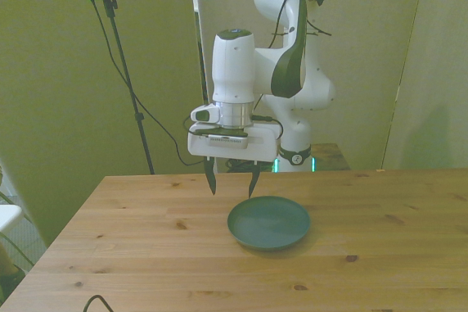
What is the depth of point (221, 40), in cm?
59.2
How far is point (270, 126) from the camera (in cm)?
67.9
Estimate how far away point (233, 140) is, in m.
0.693
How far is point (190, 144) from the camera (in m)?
0.712
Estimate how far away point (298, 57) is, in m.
0.652
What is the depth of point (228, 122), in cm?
65.0
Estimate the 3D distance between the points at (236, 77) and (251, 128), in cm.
10.9
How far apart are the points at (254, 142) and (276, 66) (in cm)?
16.0
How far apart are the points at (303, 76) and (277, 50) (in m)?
0.075
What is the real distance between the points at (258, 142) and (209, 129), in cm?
10.9
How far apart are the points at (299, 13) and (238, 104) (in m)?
0.260
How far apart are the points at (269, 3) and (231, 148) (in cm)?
35.3
